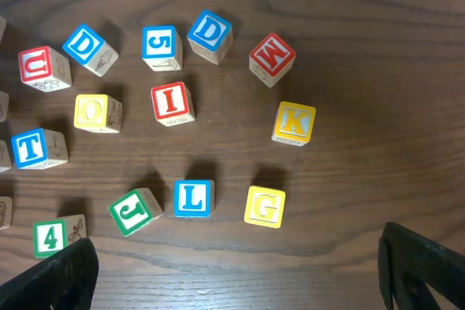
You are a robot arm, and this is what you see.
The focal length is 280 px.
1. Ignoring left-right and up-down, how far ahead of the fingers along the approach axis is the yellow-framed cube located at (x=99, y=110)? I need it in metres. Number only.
0.167
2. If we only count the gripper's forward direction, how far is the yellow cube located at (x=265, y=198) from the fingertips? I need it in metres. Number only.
0.121
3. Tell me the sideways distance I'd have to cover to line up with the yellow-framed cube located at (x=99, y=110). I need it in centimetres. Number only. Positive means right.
-11.6
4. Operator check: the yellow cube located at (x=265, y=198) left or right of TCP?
right
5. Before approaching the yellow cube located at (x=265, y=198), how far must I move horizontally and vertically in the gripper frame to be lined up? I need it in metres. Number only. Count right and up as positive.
[0.029, -0.057]
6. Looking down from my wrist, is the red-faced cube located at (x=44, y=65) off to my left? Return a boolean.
True
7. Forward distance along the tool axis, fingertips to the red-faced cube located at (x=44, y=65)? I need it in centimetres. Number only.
19.1
